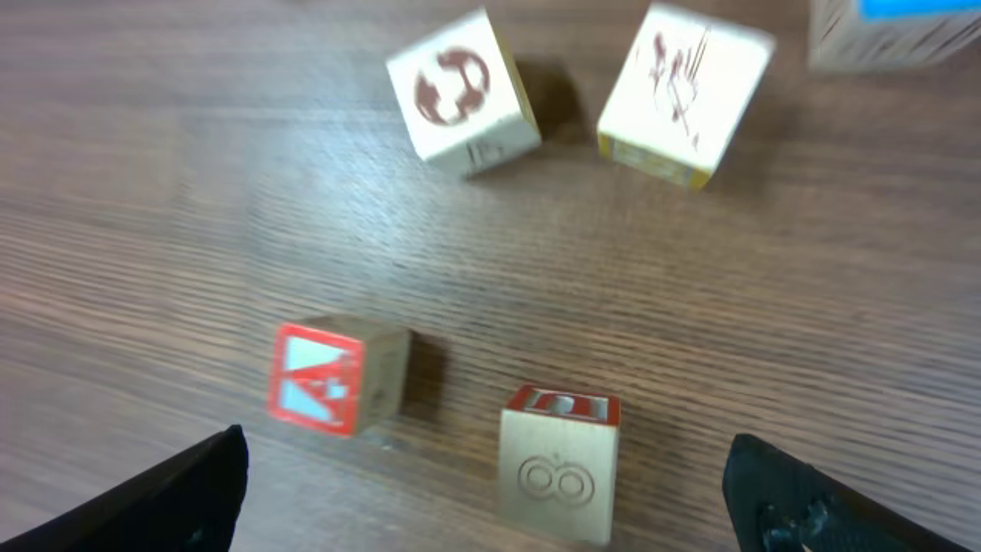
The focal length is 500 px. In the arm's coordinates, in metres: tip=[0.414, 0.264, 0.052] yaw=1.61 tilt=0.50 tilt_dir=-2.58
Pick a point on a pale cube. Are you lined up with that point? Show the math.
Pale cube: pixel (560, 462)
Where the gripper would land: (519, 412)
Gap right in the image: about 0.010 m
Gap up in the image: about -0.011 m
Image right, in the arm's axes = (cos(yaw), sin(yaw)) = (cos(1.61), sin(1.61)) = (-0.039, 0.999)
Image up, in the arm's axes = (-sin(yaw), cos(yaw)) = (-0.999, -0.039)
Move = gap right * image right + gap up * image up = 0.010 * (-0.039, 0.999) + (-0.011) * (-0.999, -0.039) = (0.011, 0.010) m
Target = tip + move = (0.414, 0.264) + (0.011, 0.010) = (0.425, 0.274) m
Distance to move = sqrt(0.011^2 + 0.010^2) = 0.015 m
Lined up (within 0.02 m)? 0.015 < 0.02, so yes
